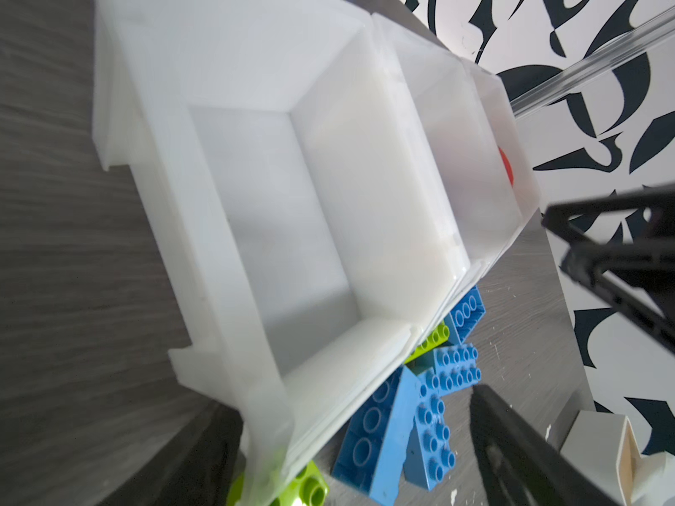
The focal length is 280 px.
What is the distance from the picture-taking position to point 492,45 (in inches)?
19.99

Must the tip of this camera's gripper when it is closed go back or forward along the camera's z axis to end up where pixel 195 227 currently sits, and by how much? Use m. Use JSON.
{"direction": "back", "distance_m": 0.025}

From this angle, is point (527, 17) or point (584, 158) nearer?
point (527, 17)

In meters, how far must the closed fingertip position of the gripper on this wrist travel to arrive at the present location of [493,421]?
0.04

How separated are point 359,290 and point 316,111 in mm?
111

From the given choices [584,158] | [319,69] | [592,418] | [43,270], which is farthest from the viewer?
[584,158]

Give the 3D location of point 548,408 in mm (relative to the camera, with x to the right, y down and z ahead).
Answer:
(290, 200, 381)

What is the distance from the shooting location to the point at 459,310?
249mm

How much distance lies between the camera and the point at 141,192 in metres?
0.13

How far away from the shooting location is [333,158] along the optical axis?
0.572 feet

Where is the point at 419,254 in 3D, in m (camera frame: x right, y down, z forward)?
(0.044, 0.000, 0.148)

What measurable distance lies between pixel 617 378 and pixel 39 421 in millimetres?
836

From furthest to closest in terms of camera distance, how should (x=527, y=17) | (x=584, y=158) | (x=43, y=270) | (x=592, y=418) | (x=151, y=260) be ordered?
(x=584, y=158)
(x=527, y=17)
(x=592, y=418)
(x=151, y=260)
(x=43, y=270)

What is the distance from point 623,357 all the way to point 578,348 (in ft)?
0.34

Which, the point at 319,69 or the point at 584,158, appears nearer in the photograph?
the point at 319,69

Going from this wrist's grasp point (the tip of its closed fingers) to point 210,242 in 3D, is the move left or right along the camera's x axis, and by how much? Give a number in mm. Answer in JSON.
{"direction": "left", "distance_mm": 36}

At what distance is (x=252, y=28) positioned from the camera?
0.12m

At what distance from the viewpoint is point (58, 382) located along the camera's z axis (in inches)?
4.21

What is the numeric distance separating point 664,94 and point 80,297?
87.5 centimetres

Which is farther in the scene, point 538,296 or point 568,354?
point 568,354

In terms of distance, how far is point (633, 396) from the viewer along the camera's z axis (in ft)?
1.77

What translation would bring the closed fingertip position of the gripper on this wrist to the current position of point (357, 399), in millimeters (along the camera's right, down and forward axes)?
(5, 16, 37)

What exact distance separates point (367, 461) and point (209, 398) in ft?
0.29

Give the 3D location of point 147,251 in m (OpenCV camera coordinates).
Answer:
(-0.084, -0.001, 0.131)

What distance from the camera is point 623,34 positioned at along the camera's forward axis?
1.693 feet

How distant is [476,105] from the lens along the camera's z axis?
8.71 inches

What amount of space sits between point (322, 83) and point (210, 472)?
17.2 cm
